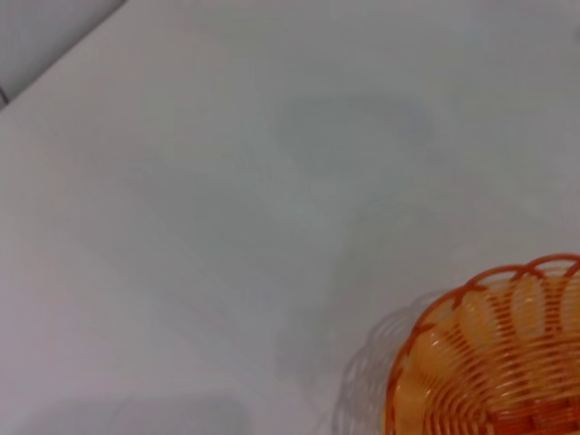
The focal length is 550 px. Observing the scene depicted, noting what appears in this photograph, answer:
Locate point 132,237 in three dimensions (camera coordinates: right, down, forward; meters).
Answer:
(-0.088, 0.010, 0.323)

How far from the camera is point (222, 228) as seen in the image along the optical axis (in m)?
0.328

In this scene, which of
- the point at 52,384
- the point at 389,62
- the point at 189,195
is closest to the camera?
the point at 52,384

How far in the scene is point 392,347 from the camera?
0.299 meters

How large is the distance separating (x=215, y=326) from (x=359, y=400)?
3.33 inches

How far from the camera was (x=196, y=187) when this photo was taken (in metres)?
0.342

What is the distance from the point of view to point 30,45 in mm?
378

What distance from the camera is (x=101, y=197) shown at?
1.102ft

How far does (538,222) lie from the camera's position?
0.342 metres

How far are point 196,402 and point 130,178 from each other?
143 millimetres

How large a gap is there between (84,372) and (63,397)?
1.5cm

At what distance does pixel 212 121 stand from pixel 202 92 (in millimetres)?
26

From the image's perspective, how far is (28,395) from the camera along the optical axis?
279 millimetres

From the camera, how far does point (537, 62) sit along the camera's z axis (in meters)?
0.409

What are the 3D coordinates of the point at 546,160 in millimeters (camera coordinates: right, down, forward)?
(172, -39, 366)

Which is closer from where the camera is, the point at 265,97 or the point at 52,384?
the point at 52,384

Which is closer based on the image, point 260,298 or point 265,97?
point 260,298

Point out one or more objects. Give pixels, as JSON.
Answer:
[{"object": "basket", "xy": [495, 362]}]
